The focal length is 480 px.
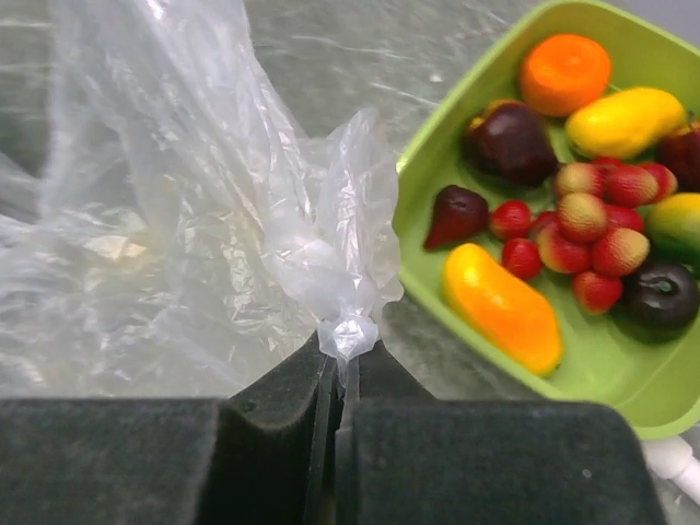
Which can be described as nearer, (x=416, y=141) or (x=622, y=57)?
(x=416, y=141)

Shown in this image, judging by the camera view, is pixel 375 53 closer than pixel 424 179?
No

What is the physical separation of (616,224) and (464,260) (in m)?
0.122

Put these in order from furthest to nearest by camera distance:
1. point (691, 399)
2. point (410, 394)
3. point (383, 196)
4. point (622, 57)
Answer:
point (622, 57)
point (691, 399)
point (383, 196)
point (410, 394)

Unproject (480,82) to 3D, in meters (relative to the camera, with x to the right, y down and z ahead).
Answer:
(0.115, -0.159, 0.412)

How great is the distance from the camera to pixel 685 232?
0.373 m

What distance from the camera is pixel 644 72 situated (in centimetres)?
45.0

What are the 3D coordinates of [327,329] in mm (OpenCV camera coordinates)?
(-6, 17, 119)

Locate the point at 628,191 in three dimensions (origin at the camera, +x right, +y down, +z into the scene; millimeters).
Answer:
(227, -57, 375)

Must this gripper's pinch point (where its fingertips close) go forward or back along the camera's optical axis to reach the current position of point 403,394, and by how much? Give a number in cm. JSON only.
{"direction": "back", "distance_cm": 6.8}

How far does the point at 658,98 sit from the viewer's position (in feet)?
1.415

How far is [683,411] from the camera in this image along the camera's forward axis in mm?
310

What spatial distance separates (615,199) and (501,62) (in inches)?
6.28

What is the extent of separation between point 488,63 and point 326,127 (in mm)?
161

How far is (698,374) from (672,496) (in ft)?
0.355

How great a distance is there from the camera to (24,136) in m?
0.448

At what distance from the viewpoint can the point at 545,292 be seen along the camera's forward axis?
411 millimetres

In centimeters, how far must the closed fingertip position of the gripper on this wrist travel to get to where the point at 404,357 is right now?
25.4

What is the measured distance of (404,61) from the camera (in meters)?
0.501

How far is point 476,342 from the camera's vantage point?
1.041ft

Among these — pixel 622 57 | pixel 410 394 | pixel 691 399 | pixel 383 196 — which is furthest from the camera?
pixel 622 57

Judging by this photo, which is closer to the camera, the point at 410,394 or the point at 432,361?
the point at 410,394

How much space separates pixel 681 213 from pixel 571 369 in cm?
15.6

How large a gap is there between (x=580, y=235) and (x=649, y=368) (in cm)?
13.2

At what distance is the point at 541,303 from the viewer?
361 mm

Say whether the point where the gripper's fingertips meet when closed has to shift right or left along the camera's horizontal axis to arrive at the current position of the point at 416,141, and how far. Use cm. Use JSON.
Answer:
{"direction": "right", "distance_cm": 5.2}

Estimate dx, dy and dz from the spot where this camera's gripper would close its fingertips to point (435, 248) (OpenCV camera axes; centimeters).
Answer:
(7.7, -3.0, 27.3)
